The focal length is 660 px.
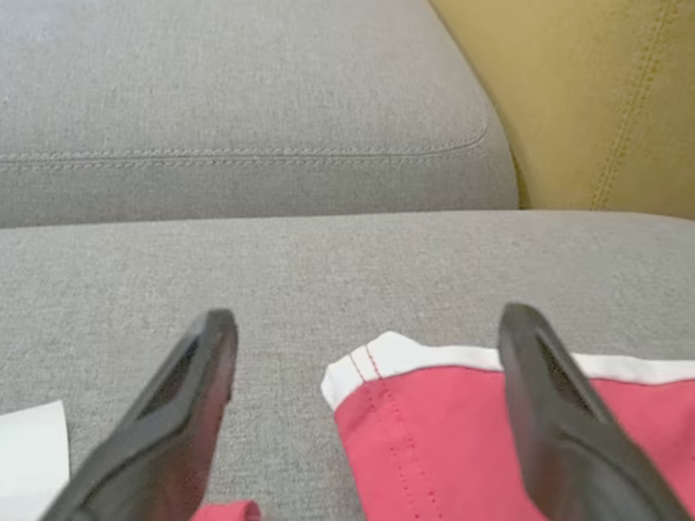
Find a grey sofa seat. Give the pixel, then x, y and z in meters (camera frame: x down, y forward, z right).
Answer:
(130, 11), at (-0.205, 0.543, -0.178)

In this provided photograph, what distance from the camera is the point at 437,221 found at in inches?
14.08

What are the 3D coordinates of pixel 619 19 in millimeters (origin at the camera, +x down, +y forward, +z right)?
(-153, 414, 173)

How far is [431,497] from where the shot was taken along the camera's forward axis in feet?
0.513

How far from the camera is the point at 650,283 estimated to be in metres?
0.307

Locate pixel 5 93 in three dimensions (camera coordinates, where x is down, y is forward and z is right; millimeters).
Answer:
(-114, 451, -234)

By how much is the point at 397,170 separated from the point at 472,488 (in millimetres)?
327

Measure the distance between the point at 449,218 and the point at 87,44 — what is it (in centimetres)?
31.8

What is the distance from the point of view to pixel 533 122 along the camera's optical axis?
511 millimetres

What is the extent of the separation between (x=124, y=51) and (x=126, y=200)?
0.429 ft

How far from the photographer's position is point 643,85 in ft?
1.372

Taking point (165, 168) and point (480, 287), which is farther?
point (165, 168)

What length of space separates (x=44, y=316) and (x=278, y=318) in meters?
0.089

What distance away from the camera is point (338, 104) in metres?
0.473

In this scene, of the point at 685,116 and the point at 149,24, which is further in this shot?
the point at 149,24

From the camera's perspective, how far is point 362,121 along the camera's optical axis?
1.533 feet

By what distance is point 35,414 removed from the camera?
21.0cm

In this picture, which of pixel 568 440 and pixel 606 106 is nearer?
pixel 568 440
